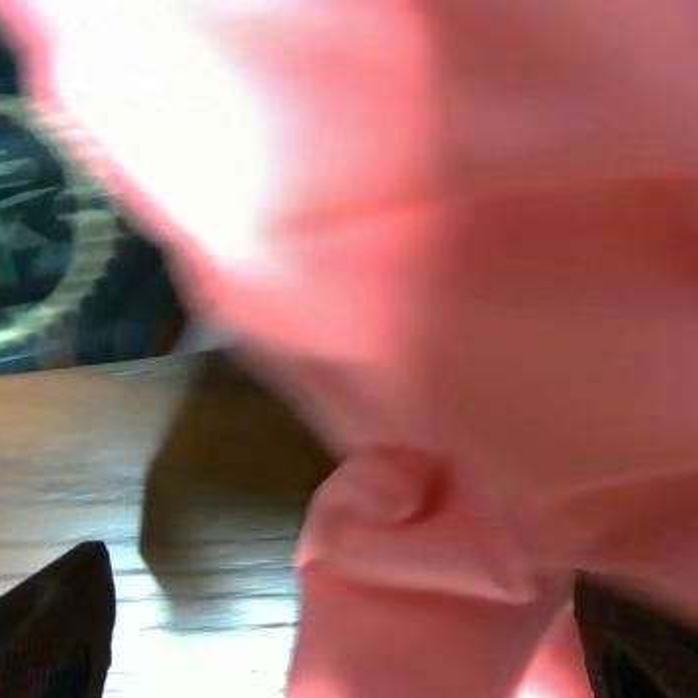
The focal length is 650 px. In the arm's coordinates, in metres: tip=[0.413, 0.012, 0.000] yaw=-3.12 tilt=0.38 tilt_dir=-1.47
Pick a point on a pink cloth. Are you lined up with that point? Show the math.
Pink cloth: pixel (571, 230)
Spot straight below the gripper: (342, 571)
Error right in the image ≈ 0.035 m
Error up in the image ≈ 0.054 m
Image right, in the arm's axes = (cos(yaw), sin(yaw)) = (cos(-3.12), sin(-3.12)) = (-1.000, -0.022)
Image up, in the arm's axes = (-sin(yaw), cos(yaw)) = (0.022, -1.000)
Move = error right · image right + error up · image up = 0.035 · (-1.000, -0.022) + 0.054 · (0.022, -1.000) = (-0.034, -0.055) m
Goal = tip + move = (0.413, 0.012) + (-0.034, -0.055) = (0.379, -0.043) m
Distance to move = √((-0.034)² + (-0.055)²) = 0.065 m
Lined up (within 0.02 m)? 0.065 ≥ 0.02, so no
